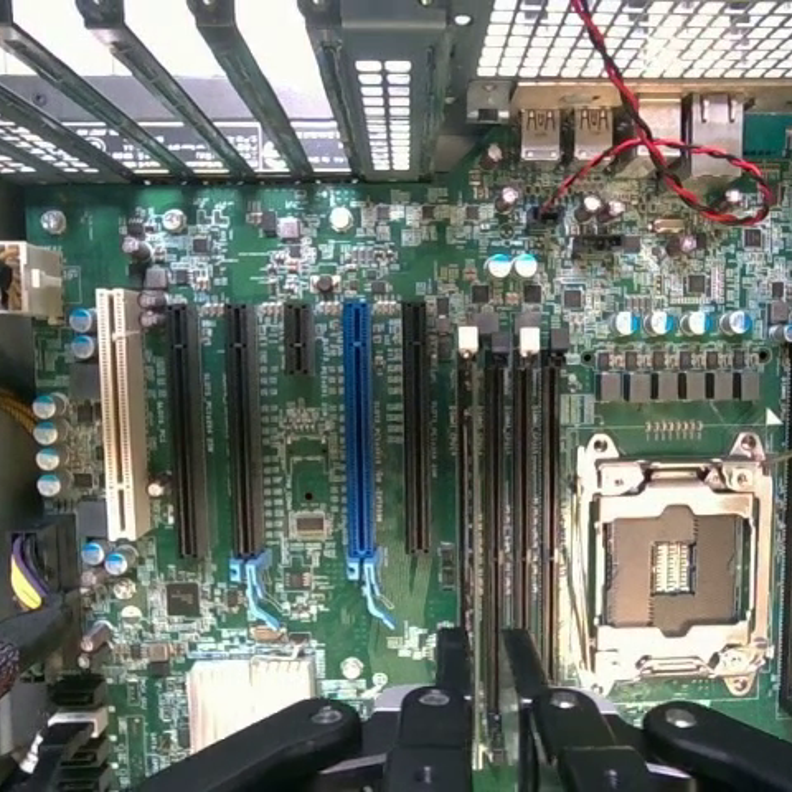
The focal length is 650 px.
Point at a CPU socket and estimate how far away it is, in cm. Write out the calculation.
Location: (678, 576)
Edges: (674, 461), (674, 677)
Size in the image = 677 − 461 = 216 px
Actual size ≈ 8.3 cm
Distance = focal length × actual size / size in the image = 650 × 8.3 / 216 = 25.0 cm
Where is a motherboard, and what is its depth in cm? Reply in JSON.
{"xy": [357, 419], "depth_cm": 23.1}
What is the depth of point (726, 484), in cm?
23.9
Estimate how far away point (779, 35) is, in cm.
16.8
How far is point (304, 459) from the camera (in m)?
0.24
